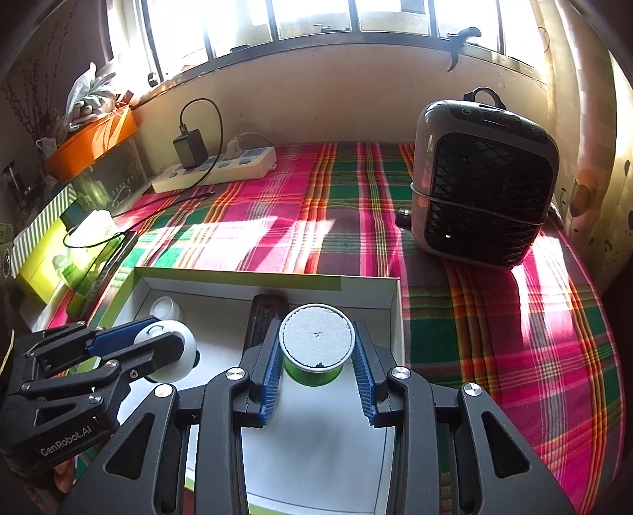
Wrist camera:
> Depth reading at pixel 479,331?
14.7 centimeters.
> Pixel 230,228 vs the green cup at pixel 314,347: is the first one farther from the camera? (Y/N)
Y.
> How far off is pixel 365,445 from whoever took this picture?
11.0 centimeters.
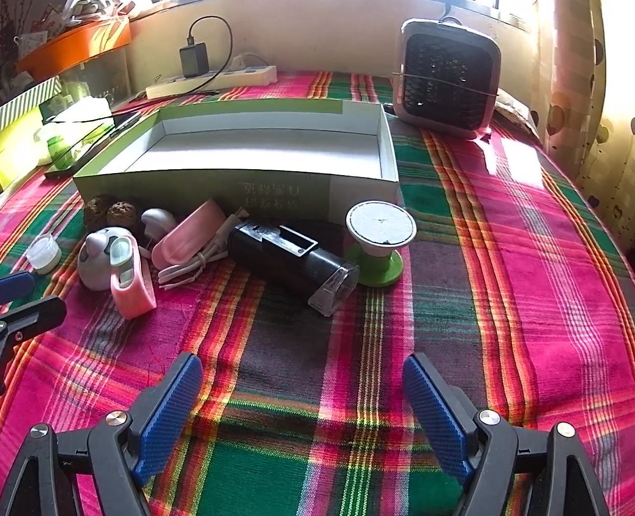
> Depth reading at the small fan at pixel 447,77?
25.3 centimeters.
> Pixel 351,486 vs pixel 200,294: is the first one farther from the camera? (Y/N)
N.
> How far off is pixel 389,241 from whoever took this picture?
13.2 centimeters.
